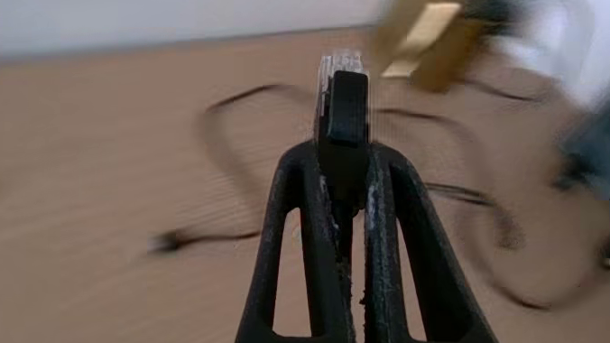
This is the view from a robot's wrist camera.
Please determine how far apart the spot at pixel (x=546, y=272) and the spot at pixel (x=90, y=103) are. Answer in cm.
45.3 cm
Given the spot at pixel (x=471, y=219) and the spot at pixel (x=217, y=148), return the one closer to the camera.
the spot at pixel (x=217, y=148)
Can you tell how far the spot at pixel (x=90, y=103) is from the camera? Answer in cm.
48.3 cm
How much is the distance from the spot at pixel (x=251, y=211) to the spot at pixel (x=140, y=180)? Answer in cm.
9.1 cm
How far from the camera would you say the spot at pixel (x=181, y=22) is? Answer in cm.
54.7 cm
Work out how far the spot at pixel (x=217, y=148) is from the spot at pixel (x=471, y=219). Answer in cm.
26.2 cm
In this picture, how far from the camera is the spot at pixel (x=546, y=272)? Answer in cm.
58.2 cm
